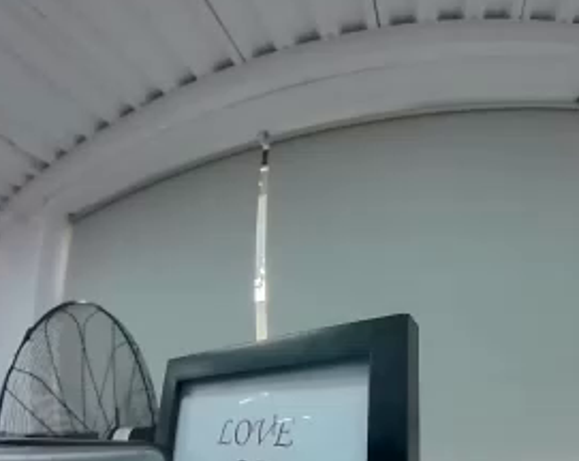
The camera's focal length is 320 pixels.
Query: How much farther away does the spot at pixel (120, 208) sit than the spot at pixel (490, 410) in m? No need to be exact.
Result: 1.5 metres
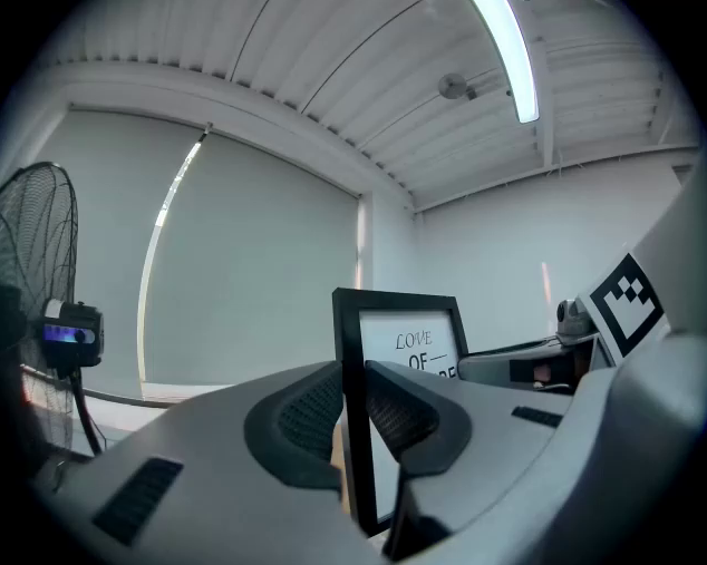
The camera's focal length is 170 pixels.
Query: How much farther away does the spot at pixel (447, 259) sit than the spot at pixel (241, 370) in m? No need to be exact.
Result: 1.4 metres
